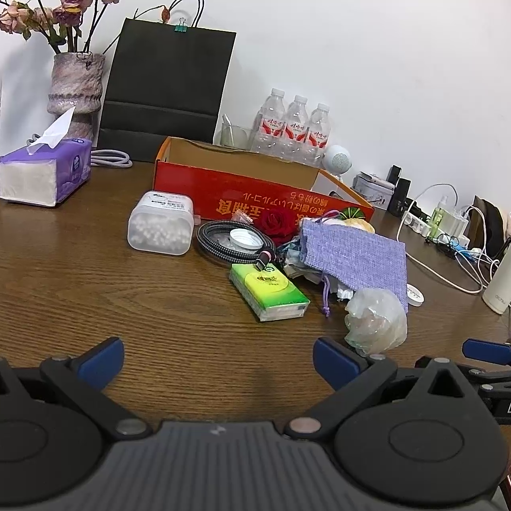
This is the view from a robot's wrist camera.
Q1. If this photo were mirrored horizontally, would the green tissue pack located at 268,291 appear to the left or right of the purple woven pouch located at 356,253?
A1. right

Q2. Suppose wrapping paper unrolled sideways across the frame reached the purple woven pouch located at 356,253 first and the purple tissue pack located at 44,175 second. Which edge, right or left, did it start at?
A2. right

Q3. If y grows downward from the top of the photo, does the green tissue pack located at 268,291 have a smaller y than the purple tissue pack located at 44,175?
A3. no

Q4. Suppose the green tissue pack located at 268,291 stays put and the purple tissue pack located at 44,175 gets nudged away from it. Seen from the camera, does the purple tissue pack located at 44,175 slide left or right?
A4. left

